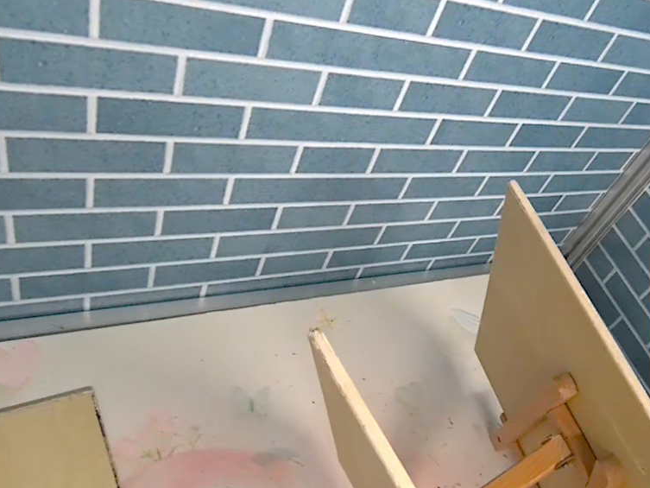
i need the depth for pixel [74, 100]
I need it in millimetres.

479 millimetres.

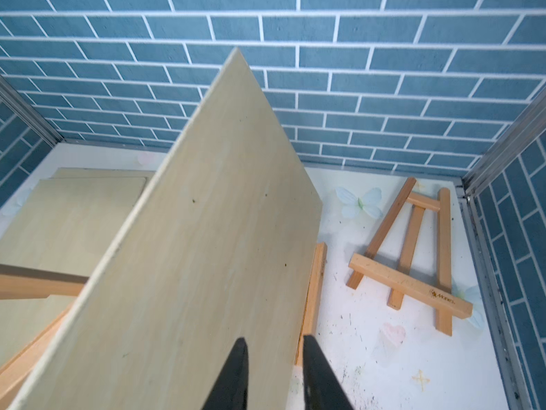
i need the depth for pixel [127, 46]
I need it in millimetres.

480 millimetres.

